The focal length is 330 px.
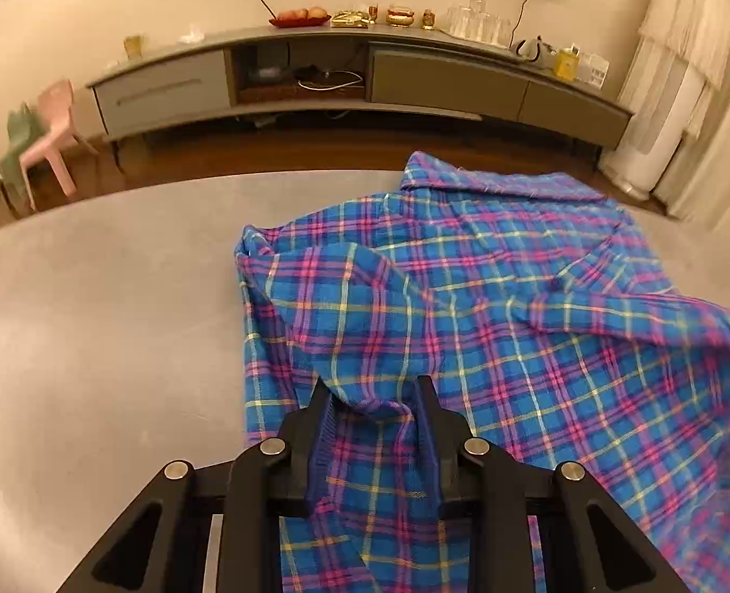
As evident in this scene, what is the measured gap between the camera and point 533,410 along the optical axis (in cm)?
13.2

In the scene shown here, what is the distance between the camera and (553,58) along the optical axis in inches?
35.00

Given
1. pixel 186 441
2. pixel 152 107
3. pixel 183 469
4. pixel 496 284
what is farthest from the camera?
pixel 152 107

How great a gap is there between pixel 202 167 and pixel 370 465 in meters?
1.172

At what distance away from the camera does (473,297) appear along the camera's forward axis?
0.556 ft

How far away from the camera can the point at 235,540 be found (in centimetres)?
4.6

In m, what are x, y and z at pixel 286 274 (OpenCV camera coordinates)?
(-0.036, -0.010, 0.144)

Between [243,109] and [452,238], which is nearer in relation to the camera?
[452,238]

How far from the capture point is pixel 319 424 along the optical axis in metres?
0.092

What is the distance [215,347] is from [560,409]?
174 millimetres

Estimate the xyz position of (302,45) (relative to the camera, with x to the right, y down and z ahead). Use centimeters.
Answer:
(-23.3, -90.9, 89.7)

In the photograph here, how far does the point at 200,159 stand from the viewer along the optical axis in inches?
39.83

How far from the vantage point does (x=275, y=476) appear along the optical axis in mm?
70

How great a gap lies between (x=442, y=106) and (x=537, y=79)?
0.397 metres

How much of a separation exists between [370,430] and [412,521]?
0.042 metres

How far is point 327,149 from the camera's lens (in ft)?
3.388

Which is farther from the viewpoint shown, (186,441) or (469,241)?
(469,241)
